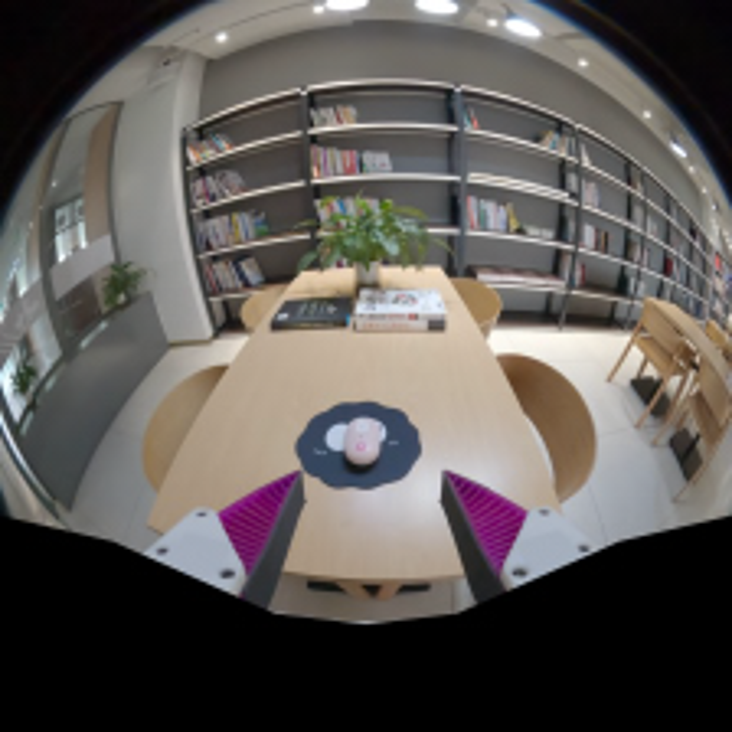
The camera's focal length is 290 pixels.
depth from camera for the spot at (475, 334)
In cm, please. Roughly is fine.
79
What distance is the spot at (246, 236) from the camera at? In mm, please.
2097
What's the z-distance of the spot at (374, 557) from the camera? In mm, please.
327
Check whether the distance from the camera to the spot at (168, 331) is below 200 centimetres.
no
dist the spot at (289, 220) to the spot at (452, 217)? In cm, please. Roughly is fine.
139
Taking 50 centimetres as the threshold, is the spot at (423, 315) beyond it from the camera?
yes
